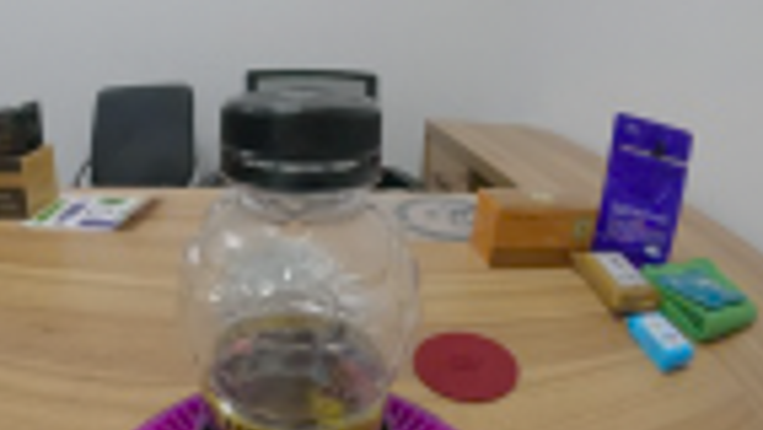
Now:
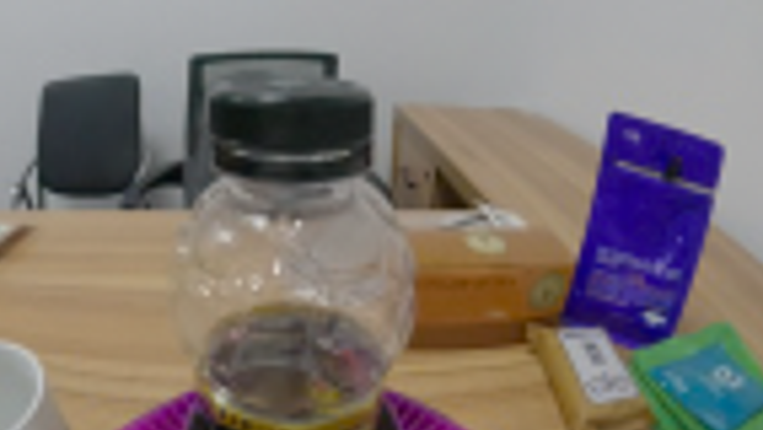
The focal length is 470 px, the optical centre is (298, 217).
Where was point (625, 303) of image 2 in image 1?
[632, 240]
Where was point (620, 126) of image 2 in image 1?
[623, 122]
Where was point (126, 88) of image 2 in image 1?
[180, 98]
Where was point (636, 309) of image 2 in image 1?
[640, 244]
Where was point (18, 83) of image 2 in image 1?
[67, 89]
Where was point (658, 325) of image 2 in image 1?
[655, 255]
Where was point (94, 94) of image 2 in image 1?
[151, 101]
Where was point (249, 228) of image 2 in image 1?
moved
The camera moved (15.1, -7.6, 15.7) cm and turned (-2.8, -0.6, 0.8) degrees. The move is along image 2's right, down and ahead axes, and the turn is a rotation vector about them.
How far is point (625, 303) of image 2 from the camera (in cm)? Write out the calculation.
Match in image 1: (632, 240)
Lens distortion: too large to triangulate
Depth by eye: about 34.0 cm
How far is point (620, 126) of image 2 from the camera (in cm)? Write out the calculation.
Match in image 1: (623, 122)
Lens distortion: too large to triangulate
Depth by eye: about 32.4 cm
